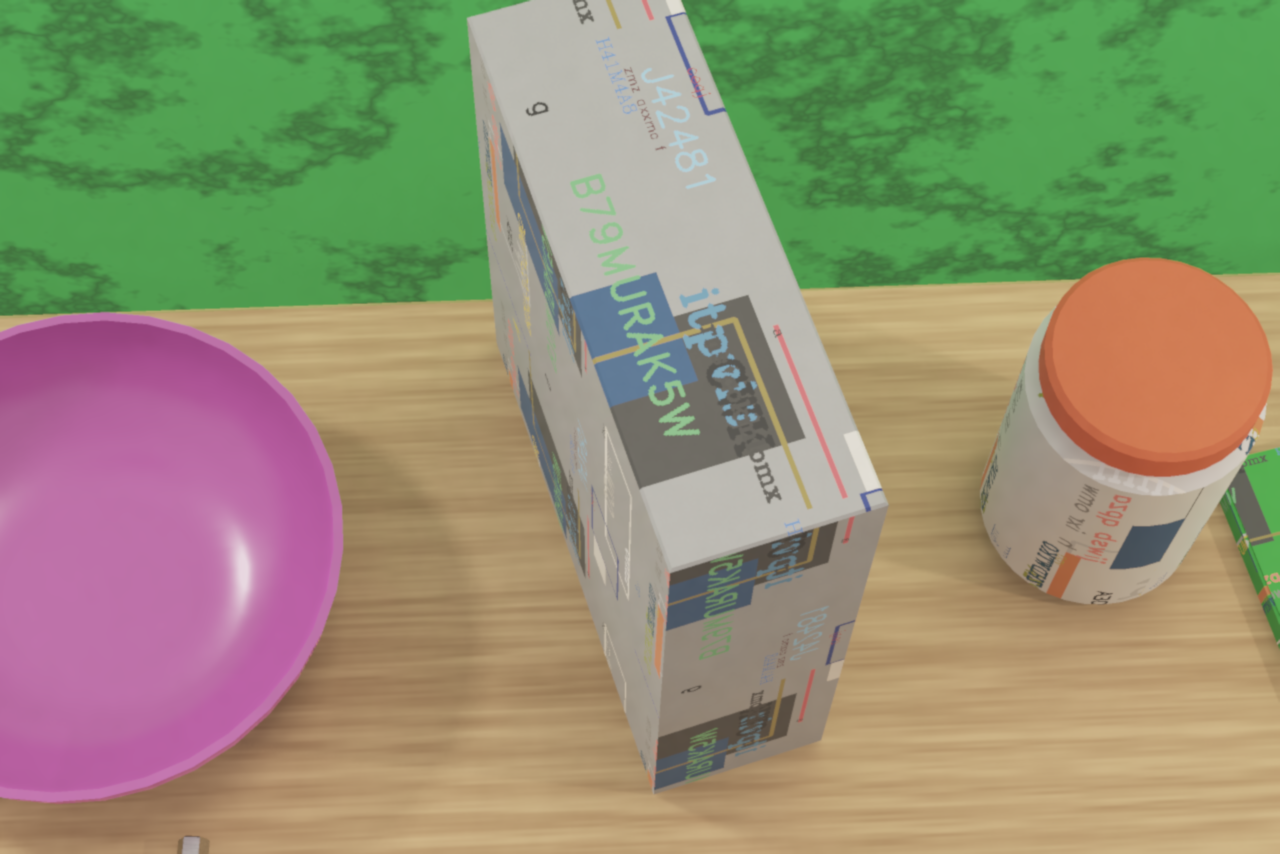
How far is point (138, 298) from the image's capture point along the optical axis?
4.130ft

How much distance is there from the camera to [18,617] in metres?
0.768

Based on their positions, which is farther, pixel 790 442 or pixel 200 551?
pixel 200 551

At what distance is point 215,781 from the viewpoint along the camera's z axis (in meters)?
0.750

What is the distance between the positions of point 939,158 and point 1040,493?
0.469 m

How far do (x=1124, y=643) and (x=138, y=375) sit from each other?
1.124 ft

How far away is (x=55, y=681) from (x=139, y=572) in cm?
4.5

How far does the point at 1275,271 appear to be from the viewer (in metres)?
1.291

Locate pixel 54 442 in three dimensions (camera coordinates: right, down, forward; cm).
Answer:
(-19.8, 0.5, 78.9)

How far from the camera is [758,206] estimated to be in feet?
2.014

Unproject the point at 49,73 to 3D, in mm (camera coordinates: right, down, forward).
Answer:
(-269, -161, 1061)

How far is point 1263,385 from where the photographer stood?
0.684 meters

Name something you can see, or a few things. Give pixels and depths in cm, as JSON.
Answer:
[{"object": "box", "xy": [669, 382], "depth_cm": 59.2}]

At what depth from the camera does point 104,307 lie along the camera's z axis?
4.155 ft

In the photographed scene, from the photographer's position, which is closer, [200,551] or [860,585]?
[860,585]

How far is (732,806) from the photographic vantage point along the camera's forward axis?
74.9 cm

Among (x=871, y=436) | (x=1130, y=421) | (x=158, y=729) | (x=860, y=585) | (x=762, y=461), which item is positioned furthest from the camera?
(x=871, y=436)

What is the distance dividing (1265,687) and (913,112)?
434mm
